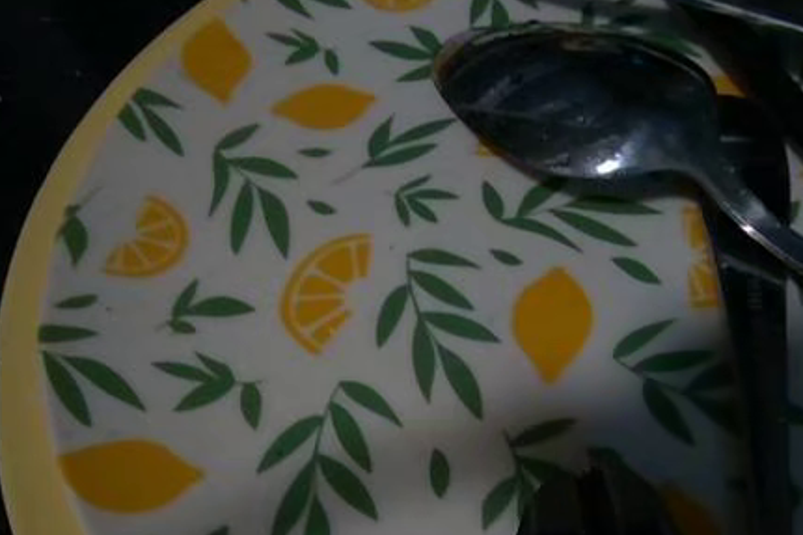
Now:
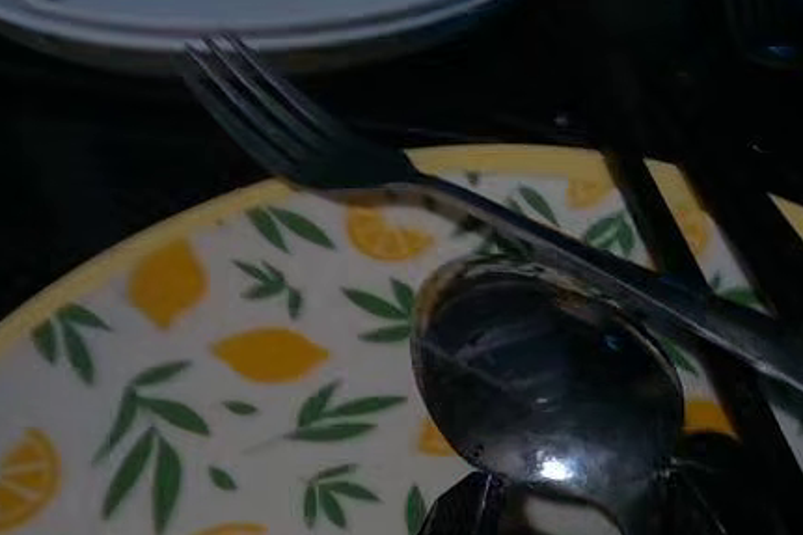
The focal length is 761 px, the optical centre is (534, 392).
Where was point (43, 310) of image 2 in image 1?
[120, 97]
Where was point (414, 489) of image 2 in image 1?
[485, 183]
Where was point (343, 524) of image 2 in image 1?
[435, 219]
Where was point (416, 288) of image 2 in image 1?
[437, 28]
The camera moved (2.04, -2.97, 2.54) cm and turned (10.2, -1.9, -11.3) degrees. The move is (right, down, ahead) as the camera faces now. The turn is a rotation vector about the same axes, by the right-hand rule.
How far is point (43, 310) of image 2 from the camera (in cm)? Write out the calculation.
Match in image 1: (120, 97)
Lens distortion: small
Corrected for the turn = (120, 97) rotated by (-10.2, 1.9, 11.3) degrees = (223, 181)
Parallax in x = 223 - 43 = 180 px
Pixels from centre = 223 - 534 = -311 px
Depth = (focal length * move right - pixels from centre * move ahead) / parallax = (761 * 2.04 - (-311) * 2.54) / 180 = (1552.44 - (-789.94)) / 180 = 2342.38 / 180 = 13.0 cm
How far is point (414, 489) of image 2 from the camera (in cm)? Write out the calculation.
Match in image 1: (485, 183)
Lens distortion: small
Corrected for the turn = (485, 183) rotated by (-10.2, 1.9, 11.3) degrees = (539, 320)
Parallax in y = 320 - 489 = -169 px
Pixels from centre = 320 - 392 = -72 px
Depth = (focal length * move down - pixels from centre * move ahead) / parallax = (761 * (-2.97) - (-72) * 2.54) / (-169) = (-2260.17 - (-182.88)) / (-169) = -2077.29 / (-169) = 12.3 cm
